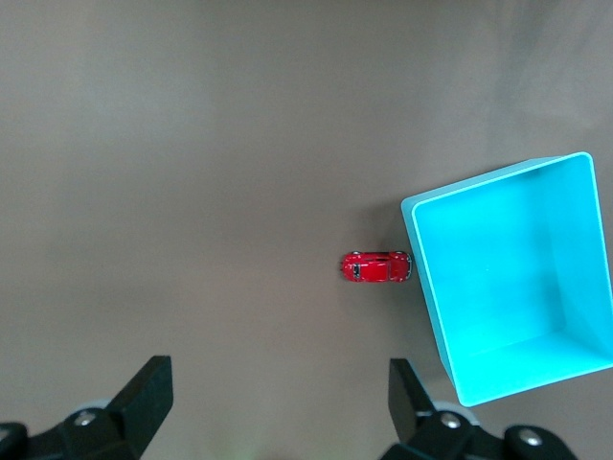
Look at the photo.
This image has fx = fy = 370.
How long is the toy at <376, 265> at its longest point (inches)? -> 4.4 inches or so.
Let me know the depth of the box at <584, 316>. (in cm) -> It's 57.4 centimeters away.
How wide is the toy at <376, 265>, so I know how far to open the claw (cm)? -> Just about 4.6 centimeters.
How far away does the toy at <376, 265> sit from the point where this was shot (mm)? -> Around 573 millimeters.
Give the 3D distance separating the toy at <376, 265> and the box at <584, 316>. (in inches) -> Just about 13.3 inches.
